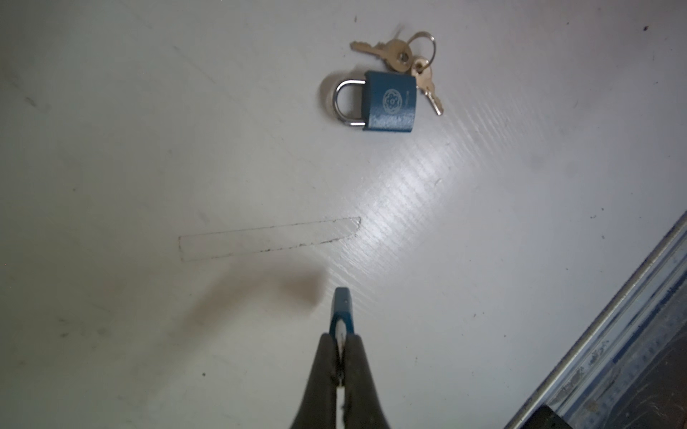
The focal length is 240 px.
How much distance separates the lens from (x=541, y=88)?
0.481 feet

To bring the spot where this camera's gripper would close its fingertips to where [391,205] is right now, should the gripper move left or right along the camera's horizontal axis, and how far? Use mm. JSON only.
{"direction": "right", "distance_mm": 29}

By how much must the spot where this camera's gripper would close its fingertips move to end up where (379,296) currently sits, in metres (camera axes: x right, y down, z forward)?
(0.024, -0.003, 0.058)

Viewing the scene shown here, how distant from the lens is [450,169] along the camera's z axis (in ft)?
0.469

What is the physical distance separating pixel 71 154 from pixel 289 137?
8.5 centimetres

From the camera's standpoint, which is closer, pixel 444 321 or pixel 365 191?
pixel 365 191

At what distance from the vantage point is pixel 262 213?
119 millimetres

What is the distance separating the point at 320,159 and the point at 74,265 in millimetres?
116

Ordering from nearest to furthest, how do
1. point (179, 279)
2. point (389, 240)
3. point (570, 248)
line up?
1. point (179, 279)
2. point (389, 240)
3. point (570, 248)

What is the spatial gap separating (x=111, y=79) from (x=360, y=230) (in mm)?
123

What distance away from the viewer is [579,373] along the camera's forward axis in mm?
241

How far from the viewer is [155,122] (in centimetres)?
9.9

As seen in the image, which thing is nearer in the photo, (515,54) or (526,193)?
(515,54)

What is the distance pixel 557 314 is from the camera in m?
0.211

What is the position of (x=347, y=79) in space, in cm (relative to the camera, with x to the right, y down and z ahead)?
(0.2, -5.9, 11.3)

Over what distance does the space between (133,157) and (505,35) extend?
0.193 m

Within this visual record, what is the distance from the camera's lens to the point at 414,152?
0.134 metres

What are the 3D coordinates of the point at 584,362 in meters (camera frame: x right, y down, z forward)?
(0.243, 0.138, 0.239)

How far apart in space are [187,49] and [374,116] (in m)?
0.081

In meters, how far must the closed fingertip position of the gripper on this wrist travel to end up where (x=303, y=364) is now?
0.070

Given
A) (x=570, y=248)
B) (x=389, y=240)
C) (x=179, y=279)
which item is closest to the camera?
(x=179, y=279)

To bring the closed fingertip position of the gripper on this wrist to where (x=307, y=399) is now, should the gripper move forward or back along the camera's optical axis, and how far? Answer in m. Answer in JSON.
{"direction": "back", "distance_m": 0.029}

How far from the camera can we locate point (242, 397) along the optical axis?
143 mm

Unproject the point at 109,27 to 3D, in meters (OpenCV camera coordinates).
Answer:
(-0.086, -0.065, 0.088)

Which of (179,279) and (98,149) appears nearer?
(98,149)

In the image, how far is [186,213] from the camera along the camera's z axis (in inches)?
4.33

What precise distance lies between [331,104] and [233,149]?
0.050 metres
